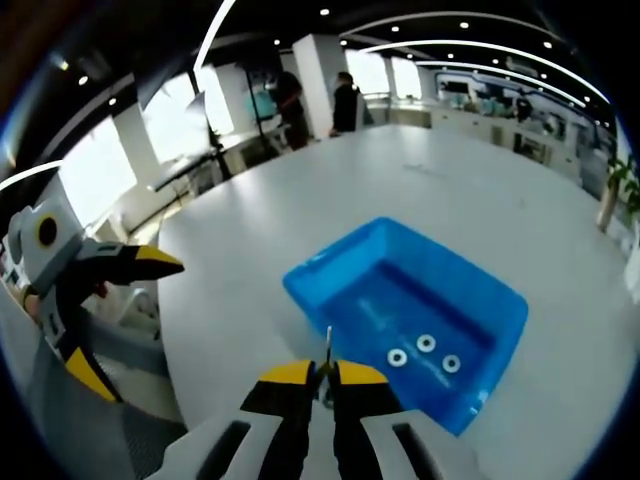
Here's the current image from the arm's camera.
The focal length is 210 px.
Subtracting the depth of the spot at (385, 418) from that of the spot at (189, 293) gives 21 centimeters.
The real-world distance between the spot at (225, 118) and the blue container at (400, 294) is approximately 427 centimeters.
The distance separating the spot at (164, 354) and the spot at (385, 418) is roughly 26 centimeters.
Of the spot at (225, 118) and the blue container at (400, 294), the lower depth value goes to the blue container at (400, 294).
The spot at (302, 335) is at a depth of 19 centimeters.
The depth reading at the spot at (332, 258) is 19 centimeters.
